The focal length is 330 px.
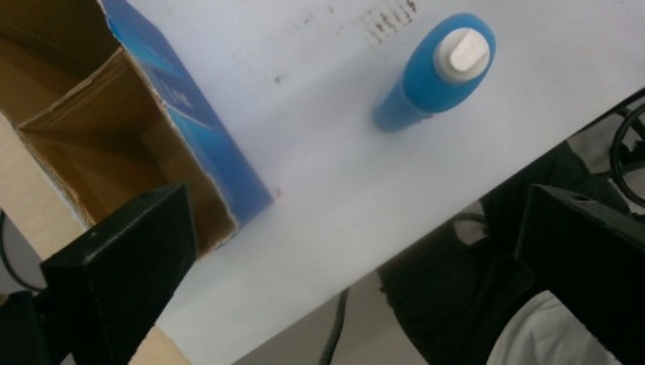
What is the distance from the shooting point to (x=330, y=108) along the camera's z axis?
39.7 centimetres

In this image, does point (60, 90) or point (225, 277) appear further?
point (225, 277)

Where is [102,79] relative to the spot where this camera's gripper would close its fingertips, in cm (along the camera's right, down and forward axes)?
(-17.4, -8.5, 13.2)

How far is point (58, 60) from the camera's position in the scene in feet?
1.085

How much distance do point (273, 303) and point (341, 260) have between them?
0.101 m

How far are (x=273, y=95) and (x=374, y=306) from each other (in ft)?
3.023

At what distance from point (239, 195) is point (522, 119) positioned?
0.345 m

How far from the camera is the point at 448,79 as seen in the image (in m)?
0.214

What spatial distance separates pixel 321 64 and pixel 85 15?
239 mm

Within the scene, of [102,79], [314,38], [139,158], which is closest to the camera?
[102,79]

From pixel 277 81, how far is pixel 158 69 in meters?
0.147

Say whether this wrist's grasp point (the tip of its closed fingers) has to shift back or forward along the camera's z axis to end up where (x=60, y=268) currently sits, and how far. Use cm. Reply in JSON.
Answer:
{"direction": "back", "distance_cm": 5.9}

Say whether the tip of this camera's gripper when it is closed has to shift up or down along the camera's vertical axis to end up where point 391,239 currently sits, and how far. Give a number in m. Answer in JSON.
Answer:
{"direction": "down", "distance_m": 0.063}

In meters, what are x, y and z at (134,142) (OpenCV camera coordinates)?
(-0.216, -0.047, 0.377)

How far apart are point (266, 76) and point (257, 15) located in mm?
72

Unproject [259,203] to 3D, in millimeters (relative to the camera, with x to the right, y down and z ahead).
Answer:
(-64, 20, 332)

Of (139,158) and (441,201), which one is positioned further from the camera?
(441,201)

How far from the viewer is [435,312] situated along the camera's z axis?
514mm

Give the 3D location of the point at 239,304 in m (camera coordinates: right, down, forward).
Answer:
(-0.104, 0.153, 0.411)

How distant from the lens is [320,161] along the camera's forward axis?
401 mm

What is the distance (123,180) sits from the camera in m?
0.315

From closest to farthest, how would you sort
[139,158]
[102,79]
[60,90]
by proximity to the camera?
1. [102,79]
2. [60,90]
3. [139,158]

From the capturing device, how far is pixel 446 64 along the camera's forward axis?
0.678 ft

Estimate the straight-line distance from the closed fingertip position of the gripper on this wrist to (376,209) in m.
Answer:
0.298

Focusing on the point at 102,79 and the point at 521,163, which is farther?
the point at 521,163

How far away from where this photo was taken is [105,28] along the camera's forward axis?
339 millimetres

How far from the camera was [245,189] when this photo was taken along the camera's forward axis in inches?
12.28
